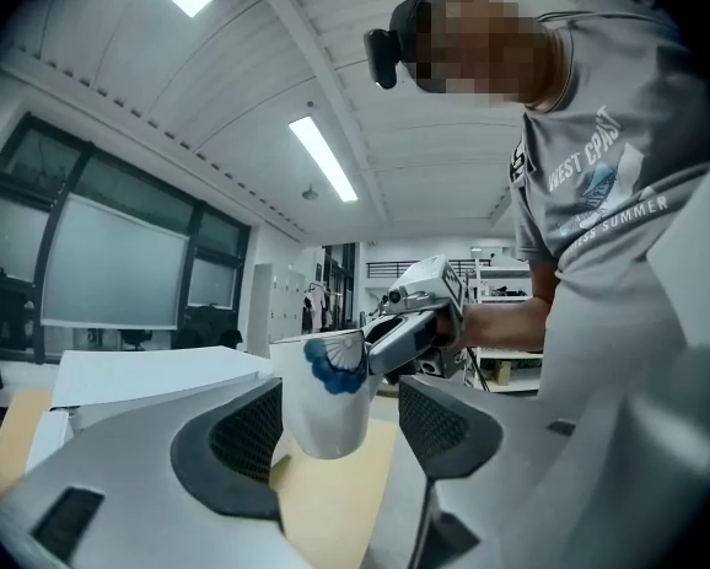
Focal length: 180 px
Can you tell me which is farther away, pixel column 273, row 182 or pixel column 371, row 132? The farther one is pixel column 273, row 182.
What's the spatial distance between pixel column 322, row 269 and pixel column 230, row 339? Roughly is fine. It's about 3.8 m.
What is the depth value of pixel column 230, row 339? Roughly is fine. It's about 1.2 m away.
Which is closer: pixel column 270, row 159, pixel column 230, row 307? Pixel column 270, row 159 is closer.
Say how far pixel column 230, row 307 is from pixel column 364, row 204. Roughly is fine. Straight line: 2.9 m.
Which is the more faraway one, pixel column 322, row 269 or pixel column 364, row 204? The farther one is pixel column 322, row 269.
